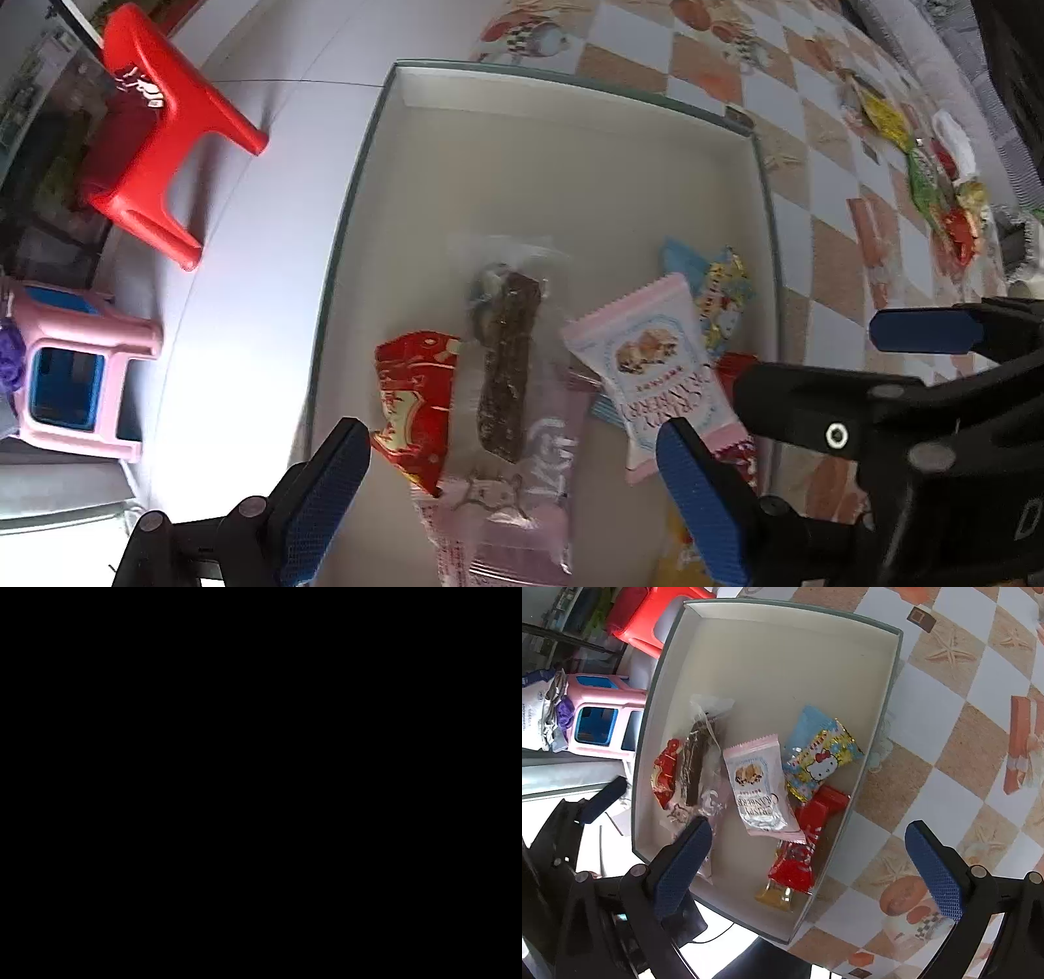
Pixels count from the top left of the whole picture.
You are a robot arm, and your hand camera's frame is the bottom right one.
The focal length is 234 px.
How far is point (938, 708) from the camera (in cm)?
16.8
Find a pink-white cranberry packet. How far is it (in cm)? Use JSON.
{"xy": [755, 783], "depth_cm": 15.9}
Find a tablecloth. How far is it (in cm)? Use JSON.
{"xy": [956, 684], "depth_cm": 16.3}
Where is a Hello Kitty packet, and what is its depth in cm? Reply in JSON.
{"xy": [820, 760], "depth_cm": 16.3}
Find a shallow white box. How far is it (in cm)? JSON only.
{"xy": [790, 608], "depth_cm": 15.9}
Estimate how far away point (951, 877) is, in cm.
6.2
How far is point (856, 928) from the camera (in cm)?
18.5
